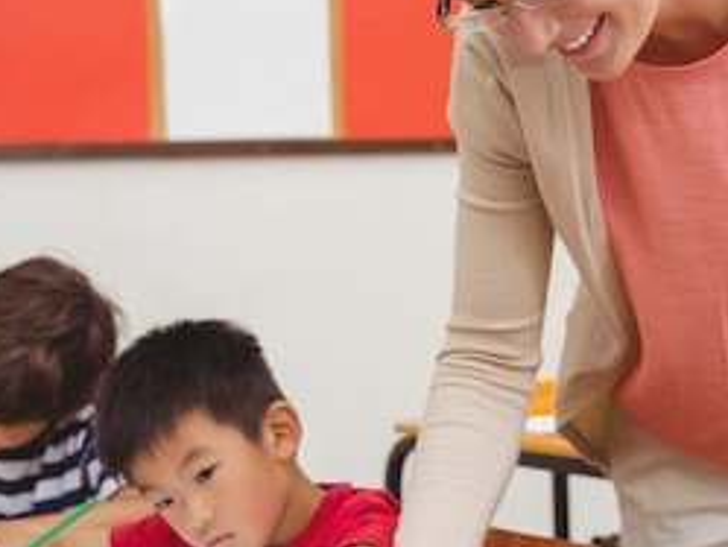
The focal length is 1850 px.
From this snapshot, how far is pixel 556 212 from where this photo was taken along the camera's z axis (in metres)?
1.57

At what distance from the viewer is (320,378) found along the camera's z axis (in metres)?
3.94

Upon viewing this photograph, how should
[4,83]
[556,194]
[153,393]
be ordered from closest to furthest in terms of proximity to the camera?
1. [556,194]
2. [153,393]
3. [4,83]

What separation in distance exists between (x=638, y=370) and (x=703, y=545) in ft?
0.57

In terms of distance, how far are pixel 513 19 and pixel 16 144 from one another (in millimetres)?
2360

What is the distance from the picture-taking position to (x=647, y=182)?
5.05 ft

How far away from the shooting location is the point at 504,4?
1309mm

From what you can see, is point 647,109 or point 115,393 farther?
point 115,393

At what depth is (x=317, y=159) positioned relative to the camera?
3899mm

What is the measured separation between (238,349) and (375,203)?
207cm

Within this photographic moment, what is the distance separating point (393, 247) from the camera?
4.03m

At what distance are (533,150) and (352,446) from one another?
2.49 m

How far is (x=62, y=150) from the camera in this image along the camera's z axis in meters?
3.59

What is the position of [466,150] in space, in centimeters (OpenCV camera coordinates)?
(9, -11, 162)

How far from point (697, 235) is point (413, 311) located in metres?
2.54

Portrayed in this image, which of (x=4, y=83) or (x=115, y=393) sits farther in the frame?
(x=4, y=83)

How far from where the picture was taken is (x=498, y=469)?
61.9 inches

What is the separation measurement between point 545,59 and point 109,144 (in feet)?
7.27

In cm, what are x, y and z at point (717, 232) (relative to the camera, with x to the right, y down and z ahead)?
(29, -3, 153)

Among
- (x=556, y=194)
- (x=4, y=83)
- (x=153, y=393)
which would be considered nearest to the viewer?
(x=556, y=194)

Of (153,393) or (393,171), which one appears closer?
(153,393)

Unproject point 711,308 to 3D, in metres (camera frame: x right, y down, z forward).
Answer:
(0.29, 0.03, 1.55)

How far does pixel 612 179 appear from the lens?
157 cm
